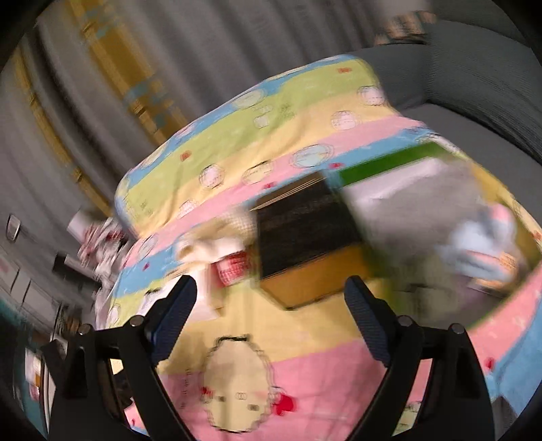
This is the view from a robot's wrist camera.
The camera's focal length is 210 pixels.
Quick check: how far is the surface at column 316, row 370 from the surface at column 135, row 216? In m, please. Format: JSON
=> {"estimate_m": 0.728}
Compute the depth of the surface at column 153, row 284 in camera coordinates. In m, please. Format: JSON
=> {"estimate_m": 0.439}
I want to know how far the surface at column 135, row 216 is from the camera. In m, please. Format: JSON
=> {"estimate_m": 0.634}
